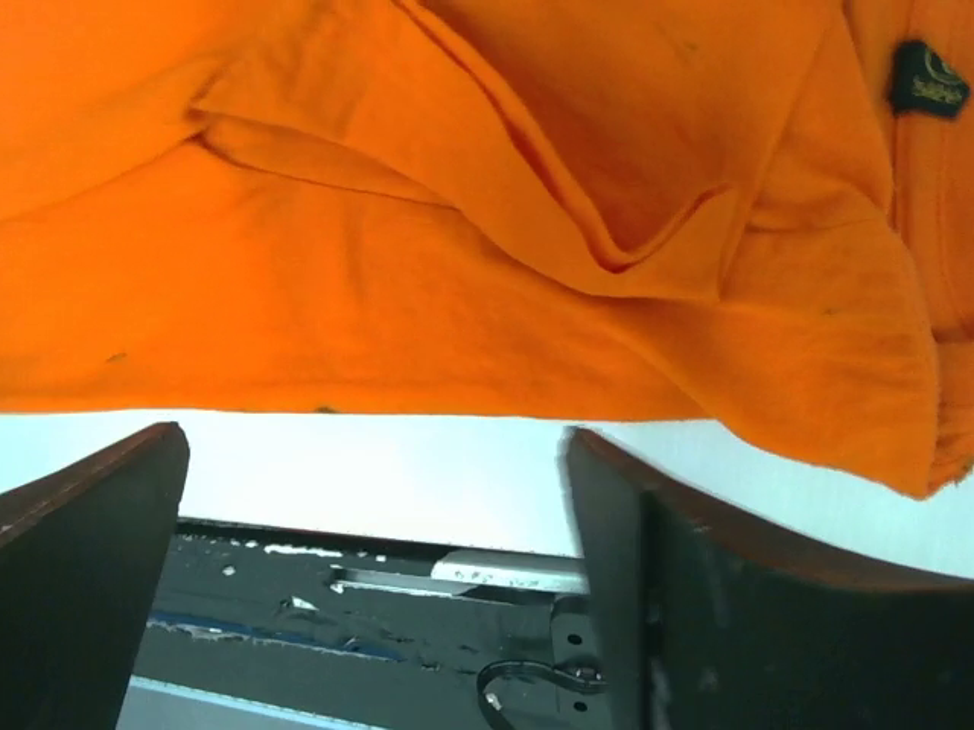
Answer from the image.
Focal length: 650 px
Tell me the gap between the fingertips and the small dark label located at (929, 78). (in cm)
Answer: 16.4 cm
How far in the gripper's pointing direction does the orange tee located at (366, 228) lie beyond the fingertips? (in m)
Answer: 0.100 m
